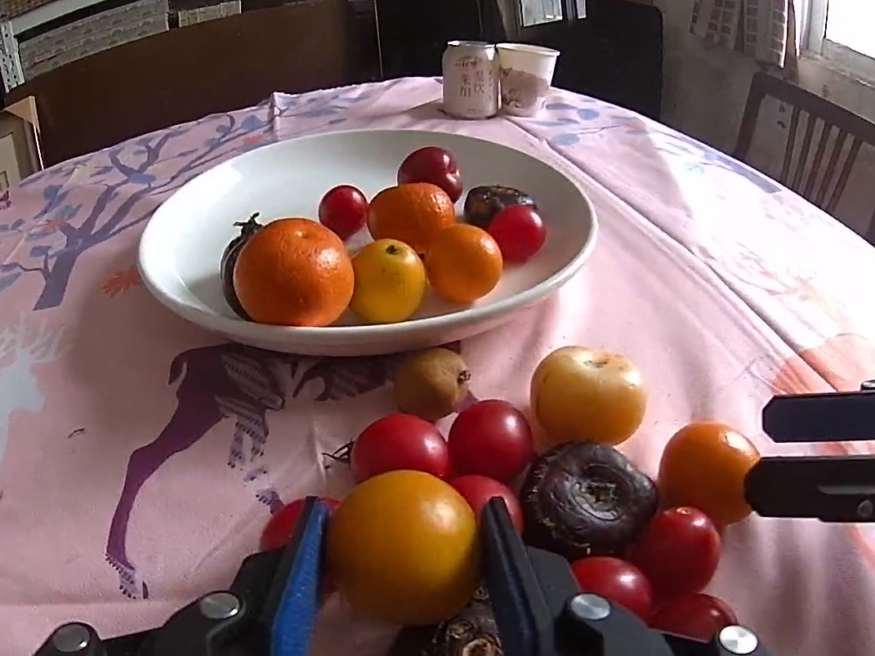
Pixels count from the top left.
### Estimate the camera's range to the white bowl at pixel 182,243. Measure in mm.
Roughly 268 mm.

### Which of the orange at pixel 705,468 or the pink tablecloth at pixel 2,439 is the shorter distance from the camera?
That would be the orange.

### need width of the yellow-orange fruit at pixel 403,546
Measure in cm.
3.3 cm wide.

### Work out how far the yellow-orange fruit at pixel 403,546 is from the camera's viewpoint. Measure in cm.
Around 10.3 cm.

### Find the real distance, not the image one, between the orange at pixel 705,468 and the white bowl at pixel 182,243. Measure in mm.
Straight line: 283 mm.

